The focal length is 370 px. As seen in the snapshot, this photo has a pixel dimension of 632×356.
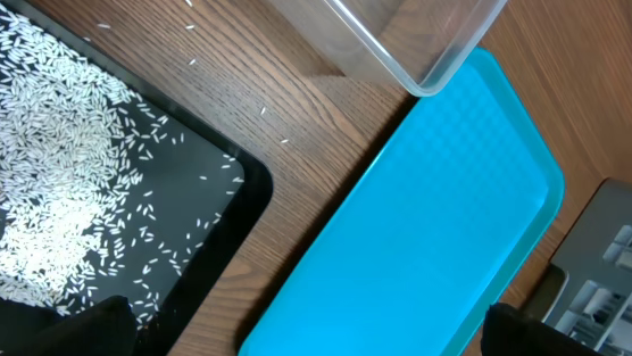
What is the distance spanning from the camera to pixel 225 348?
1.114ft

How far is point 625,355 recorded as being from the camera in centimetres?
63.4

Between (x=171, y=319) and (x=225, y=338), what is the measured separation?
0.069 metres

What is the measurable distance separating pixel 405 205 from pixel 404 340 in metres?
0.181

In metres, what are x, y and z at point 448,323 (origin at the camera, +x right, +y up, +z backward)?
(0.174, -0.191, -0.482)

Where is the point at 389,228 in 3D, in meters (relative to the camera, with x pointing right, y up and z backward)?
(0.077, -0.053, -0.392)

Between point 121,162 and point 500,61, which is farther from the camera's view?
point 500,61

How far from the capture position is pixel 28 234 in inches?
9.56

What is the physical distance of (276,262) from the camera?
1.121ft

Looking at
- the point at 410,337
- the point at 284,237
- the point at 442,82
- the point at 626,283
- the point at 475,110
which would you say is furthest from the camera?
the point at 626,283

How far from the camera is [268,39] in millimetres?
288

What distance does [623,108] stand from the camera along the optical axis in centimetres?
55.2

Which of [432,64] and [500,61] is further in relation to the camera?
[500,61]

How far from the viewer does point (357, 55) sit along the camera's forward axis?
10.18 inches

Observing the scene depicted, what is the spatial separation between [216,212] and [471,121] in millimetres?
288

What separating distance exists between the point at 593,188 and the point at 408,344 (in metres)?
0.385

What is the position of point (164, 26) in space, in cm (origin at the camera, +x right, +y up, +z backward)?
(-10.5, 10.4, -25.3)

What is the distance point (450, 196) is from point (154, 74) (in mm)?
327

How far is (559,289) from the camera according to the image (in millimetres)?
532

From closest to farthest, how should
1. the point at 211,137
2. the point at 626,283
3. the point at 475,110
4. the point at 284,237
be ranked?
the point at 211,137
the point at 284,237
the point at 475,110
the point at 626,283

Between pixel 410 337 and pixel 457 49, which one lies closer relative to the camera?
pixel 457 49

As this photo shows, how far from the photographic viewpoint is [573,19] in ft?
1.479

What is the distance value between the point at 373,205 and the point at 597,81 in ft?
1.256
